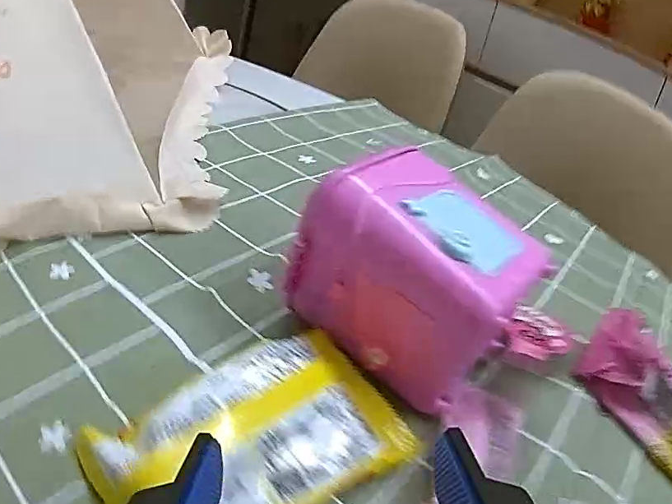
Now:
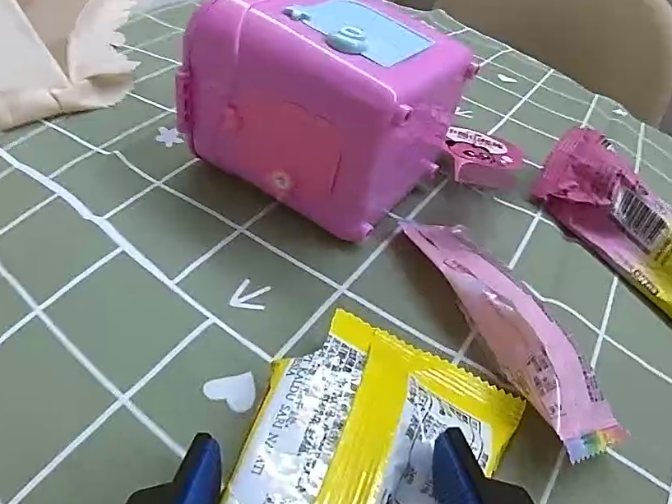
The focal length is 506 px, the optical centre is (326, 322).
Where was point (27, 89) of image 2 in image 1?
[120, 199]
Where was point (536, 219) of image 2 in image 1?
[576, 394]
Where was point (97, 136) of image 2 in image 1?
[188, 265]
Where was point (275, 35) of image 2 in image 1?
[394, 229]
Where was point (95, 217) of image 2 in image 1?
[196, 359]
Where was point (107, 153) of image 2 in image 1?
[201, 287]
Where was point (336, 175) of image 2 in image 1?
[427, 362]
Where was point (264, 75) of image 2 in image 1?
[379, 265]
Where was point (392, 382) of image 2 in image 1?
out of view
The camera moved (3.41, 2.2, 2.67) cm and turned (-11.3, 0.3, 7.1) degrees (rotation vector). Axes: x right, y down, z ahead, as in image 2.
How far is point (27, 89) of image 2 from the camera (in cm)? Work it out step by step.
In image 1: (120, 199)
Lens distortion: too large to triangulate
Estimated depth ~ 21.9 cm
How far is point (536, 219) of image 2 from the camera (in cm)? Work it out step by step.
In image 1: (576, 394)
Lens distortion: too large to triangulate
Estimated depth ~ 22.0 cm
